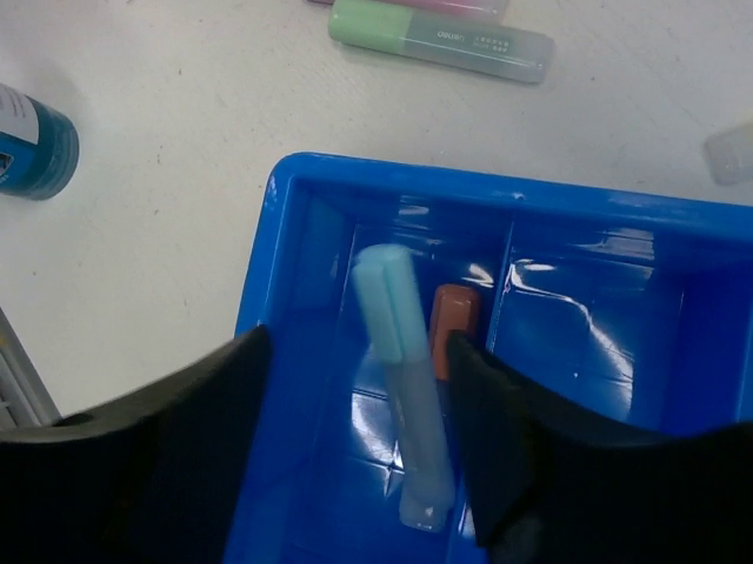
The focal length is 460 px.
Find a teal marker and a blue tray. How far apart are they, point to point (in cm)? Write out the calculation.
Teal marker: pixel (406, 400), depth ≈ 20.8 cm
Blue tray: pixel (388, 178), depth ≈ 16.3 cm
Gap in the image plane ≈ 9.0 cm
Depth gap = 20.8 - 16.3 = 4.5 cm
Straight-line distance = √(gap in the image plane² + depth gap²) = √(9.0² + 4.5²) = 10.1 cm
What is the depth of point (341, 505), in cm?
24.2
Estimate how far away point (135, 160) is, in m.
0.292
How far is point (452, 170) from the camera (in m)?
0.158
